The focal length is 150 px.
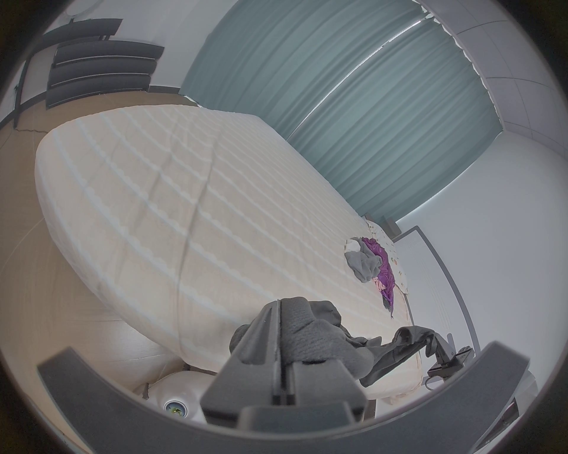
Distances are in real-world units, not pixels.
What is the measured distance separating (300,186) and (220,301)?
2.262 feet

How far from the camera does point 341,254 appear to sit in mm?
661

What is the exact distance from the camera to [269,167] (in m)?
0.679

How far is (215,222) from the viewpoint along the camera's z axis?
32.2 centimetres

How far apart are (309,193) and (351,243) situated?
344 millimetres

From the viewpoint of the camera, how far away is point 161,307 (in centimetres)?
17.2

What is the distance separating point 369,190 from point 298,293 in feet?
5.550

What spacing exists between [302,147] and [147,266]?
1.686 metres

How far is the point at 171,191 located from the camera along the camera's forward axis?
0.281 m

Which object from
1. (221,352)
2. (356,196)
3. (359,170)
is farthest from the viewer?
(356,196)

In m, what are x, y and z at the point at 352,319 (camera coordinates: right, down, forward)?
(0.234, 0.318, 0.447)

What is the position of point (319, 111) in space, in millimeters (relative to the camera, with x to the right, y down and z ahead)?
(362, -1150, 1286)

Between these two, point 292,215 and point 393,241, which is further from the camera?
point 393,241

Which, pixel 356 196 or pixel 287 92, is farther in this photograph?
pixel 356 196

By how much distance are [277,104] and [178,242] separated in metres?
1.699

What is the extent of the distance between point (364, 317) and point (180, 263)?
0.641 m

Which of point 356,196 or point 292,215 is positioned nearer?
point 292,215

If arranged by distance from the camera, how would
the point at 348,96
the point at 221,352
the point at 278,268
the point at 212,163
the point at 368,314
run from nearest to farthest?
the point at 221,352
the point at 278,268
the point at 212,163
the point at 368,314
the point at 348,96

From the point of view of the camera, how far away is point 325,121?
4.358 ft

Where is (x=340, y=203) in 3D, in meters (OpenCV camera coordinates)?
(0.469, -0.197, 1.218)

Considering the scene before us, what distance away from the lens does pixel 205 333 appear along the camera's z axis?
0.192 meters

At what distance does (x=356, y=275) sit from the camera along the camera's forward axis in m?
0.640

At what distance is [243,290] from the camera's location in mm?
278
